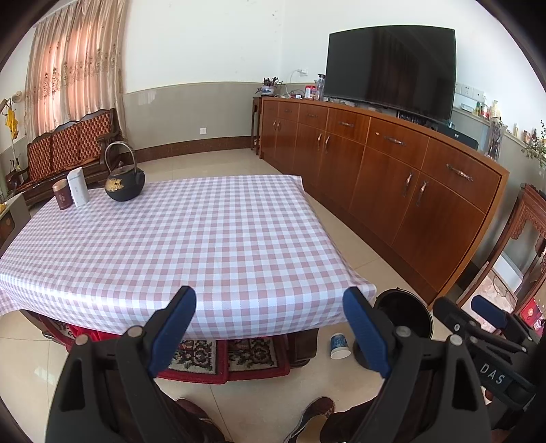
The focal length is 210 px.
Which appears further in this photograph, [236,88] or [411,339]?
[236,88]

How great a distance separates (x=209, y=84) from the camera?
2.08 meters

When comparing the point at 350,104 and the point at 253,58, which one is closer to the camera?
the point at 350,104

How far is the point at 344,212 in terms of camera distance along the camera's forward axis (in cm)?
131.6

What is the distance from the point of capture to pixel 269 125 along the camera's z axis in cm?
203.0

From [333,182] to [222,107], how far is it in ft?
6.34

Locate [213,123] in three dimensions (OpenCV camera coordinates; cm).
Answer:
(-71.2, -144.6, 243.3)

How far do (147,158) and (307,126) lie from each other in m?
2.11

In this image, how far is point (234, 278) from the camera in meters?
0.34

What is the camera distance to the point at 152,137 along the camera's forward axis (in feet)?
7.27

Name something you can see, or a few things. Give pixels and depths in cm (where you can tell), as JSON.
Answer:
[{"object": "dark red tin", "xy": [62, 195]}, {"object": "black kettle", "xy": [125, 184], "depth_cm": 51.5}, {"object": "worktop", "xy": [177, 238], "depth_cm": 42.7}, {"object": "white box", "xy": [77, 186]}]

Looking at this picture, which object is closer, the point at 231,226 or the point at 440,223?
the point at 231,226

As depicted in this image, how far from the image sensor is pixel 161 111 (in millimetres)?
2062

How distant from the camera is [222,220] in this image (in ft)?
1.60

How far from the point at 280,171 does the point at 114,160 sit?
1951 millimetres

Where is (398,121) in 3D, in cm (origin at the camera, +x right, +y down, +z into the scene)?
(64.3, -53.9, 76.3)

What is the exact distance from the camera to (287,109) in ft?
5.37

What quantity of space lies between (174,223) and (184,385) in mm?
531
